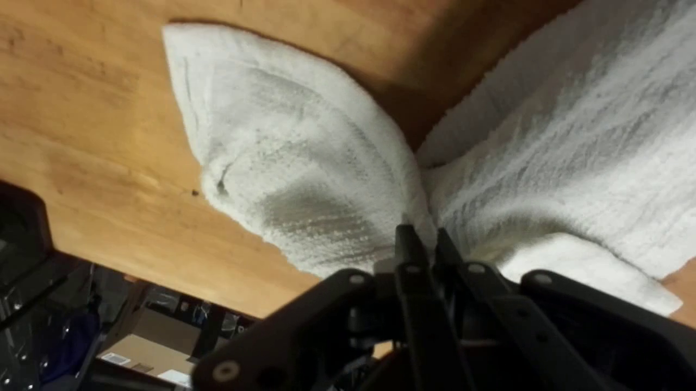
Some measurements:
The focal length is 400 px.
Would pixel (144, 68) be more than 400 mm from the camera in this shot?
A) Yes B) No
B)
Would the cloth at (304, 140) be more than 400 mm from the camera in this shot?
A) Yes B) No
B)
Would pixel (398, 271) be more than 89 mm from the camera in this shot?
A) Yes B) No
A)
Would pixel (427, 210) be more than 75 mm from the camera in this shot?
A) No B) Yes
B)
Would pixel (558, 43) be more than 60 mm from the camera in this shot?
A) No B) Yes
B)
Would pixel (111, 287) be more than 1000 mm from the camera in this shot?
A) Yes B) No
A)
